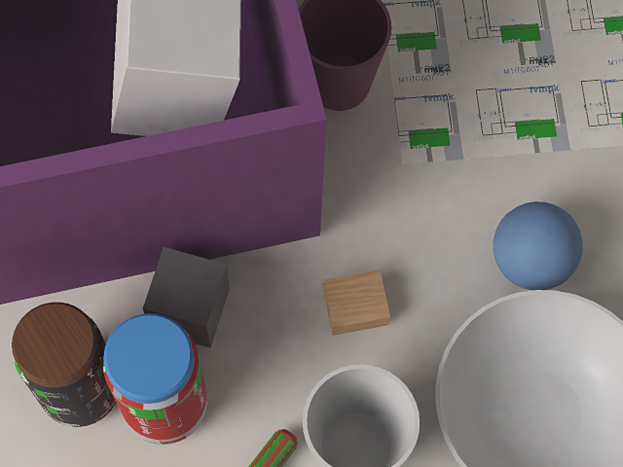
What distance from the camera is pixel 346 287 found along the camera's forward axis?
111.1 cm

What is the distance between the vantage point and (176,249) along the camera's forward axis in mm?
1102

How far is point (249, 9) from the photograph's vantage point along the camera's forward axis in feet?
3.875

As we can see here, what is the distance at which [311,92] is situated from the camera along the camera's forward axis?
0.947 meters

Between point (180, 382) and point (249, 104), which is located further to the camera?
point (249, 104)

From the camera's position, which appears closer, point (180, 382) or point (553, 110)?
point (180, 382)

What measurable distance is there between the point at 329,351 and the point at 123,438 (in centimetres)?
16.6

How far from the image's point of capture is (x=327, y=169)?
1.167 metres

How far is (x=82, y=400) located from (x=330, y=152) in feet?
0.952

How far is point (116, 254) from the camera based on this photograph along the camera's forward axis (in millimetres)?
1082

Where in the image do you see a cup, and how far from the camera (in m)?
(346, 45), 1.183 m

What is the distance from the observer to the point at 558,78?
1.196m

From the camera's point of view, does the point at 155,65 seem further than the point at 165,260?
No

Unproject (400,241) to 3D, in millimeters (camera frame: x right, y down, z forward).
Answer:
(69, 6, 1147)

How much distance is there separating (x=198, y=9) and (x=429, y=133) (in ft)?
0.937

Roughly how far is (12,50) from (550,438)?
52.3 centimetres

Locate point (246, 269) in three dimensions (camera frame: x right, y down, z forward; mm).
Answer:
(-50, 27, 1138)

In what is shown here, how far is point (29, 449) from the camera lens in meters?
1.089
